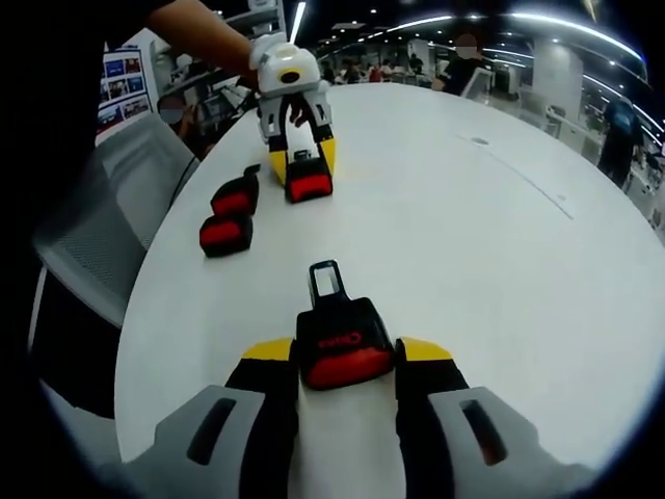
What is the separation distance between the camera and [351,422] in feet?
0.31

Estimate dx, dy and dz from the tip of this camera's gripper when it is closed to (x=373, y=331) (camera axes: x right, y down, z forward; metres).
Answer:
(0.015, -0.016, -0.014)

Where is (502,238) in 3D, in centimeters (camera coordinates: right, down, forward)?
(16.4, -0.9, 17.6)

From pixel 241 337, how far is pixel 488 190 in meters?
0.32

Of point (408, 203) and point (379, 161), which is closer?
point (408, 203)

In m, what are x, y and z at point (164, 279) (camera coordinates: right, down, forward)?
(-0.199, 0.036, 0.191)

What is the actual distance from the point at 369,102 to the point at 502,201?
708 millimetres

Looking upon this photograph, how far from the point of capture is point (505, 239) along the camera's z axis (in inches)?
6.86

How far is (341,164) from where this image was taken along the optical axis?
0.31 m

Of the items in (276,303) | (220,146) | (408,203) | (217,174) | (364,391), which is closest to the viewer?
(364,391)

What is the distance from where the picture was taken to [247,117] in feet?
2.80

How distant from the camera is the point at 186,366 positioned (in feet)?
0.40

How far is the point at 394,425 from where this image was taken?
0.09m

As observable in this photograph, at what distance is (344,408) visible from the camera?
0.10 metres

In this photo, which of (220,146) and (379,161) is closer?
(379,161)

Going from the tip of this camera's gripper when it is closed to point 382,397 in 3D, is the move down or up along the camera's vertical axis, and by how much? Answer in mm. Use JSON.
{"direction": "down", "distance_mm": 26}

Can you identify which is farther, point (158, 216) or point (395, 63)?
point (395, 63)

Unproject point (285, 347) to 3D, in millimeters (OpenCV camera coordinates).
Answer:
(-25, 47, 94)

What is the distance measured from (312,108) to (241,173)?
0.18 meters

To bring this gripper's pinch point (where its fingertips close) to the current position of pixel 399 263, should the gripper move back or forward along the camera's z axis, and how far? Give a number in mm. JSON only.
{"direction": "forward", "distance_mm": 48}

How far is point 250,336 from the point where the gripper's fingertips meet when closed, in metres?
0.07

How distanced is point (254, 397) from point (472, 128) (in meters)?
0.66

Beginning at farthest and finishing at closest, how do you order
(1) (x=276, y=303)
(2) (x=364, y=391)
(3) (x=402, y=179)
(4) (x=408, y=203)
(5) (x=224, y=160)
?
(5) (x=224, y=160), (3) (x=402, y=179), (4) (x=408, y=203), (1) (x=276, y=303), (2) (x=364, y=391)

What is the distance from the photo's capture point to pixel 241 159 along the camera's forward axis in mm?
408

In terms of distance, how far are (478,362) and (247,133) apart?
75.3cm

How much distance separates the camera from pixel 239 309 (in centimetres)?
15.8

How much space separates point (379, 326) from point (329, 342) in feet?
0.10
